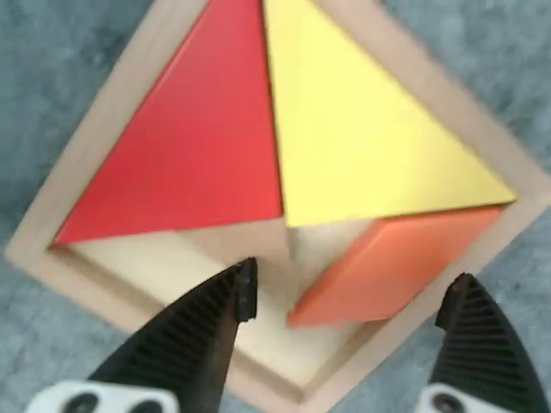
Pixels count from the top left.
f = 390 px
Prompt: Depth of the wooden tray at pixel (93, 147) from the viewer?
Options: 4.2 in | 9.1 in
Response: 4.2 in

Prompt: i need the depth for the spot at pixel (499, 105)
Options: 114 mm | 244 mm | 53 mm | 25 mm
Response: 114 mm

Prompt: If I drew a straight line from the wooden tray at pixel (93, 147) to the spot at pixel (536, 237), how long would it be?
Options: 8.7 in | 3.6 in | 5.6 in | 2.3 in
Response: 5.6 in

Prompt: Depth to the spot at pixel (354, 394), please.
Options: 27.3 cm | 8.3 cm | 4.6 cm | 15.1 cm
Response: 15.1 cm

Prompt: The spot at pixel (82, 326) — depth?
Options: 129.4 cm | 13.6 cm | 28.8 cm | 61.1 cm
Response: 13.6 cm

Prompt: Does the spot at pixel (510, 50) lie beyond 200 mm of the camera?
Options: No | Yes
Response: No

